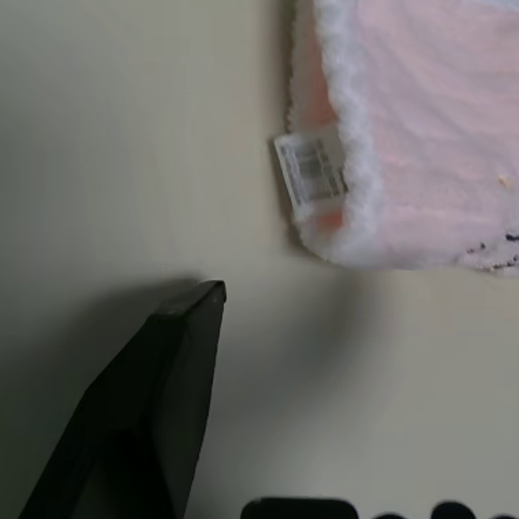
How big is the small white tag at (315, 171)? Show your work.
Physical span ≈ 2.4 cm
Endpoints: (304, 132), (326, 211)
Apparent span = sqrt((326 - 304)^2 + (211 - 132)^2) = 82 px
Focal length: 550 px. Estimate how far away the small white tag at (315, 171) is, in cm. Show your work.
Depth = focal length * physical span / apparent span = 550 * 2.4 / 82 = 16.1 cm
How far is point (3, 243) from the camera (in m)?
0.120
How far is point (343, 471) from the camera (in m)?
0.168
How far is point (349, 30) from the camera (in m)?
0.148
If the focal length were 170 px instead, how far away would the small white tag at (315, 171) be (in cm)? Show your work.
Depth = focal length * physical span / apparent span = 170 * 2.4 / 82 = 5.0 cm
